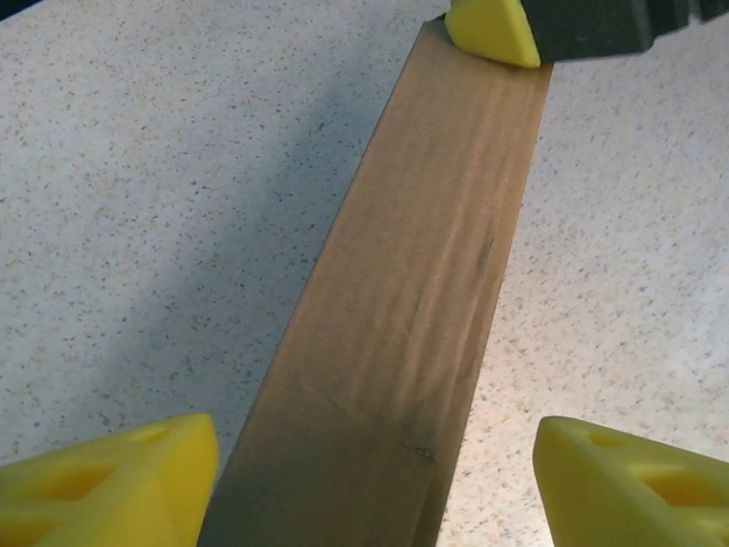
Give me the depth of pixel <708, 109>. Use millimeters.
392 millimetres.
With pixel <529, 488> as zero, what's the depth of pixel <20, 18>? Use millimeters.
Pixel <20, 18> is 138 millimetres farther back.
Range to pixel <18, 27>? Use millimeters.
The camera is 394 millimetres from pixel <18, 27>.
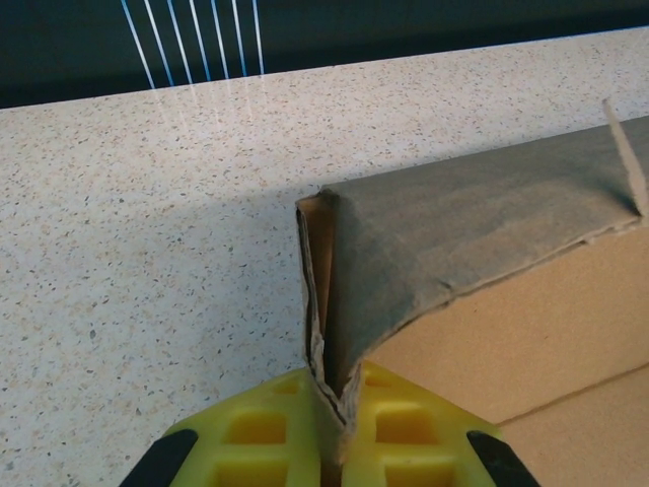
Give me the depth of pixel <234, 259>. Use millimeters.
263 millimetres.
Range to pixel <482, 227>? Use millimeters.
The camera is 64 millimetres from pixel <482, 227>.
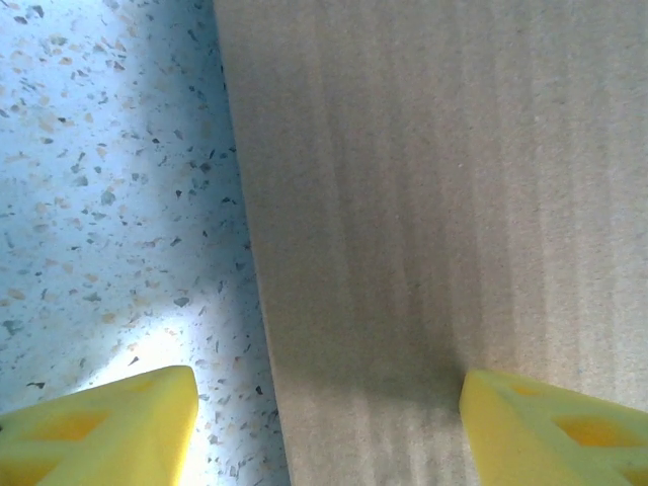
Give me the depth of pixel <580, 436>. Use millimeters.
71 millimetres.
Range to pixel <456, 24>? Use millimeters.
The camera is 90 millimetres from pixel <456, 24>.
